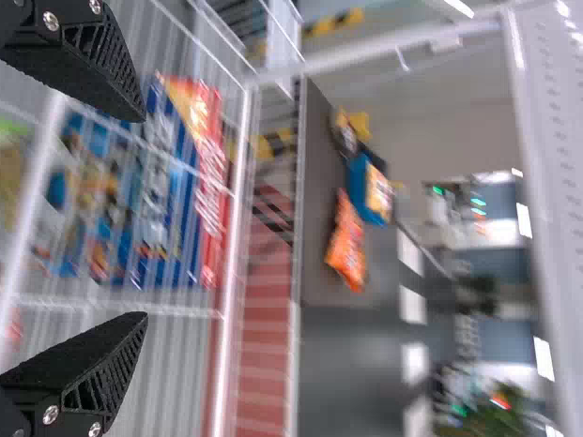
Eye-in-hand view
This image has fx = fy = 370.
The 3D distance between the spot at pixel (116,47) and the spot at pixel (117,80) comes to 11 millimeters.
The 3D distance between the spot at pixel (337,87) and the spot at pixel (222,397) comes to 1492 millimeters.
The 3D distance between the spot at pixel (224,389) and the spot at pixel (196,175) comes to 263 millimeters.
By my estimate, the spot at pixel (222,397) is 450 millimeters from the camera.
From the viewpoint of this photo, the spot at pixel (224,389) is 438 millimeters away.
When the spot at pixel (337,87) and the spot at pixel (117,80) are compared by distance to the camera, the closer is the spot at pixel (117,80).
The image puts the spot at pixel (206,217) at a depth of 475 millimeters.
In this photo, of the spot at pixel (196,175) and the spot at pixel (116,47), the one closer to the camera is the spot at pixel (116,47).
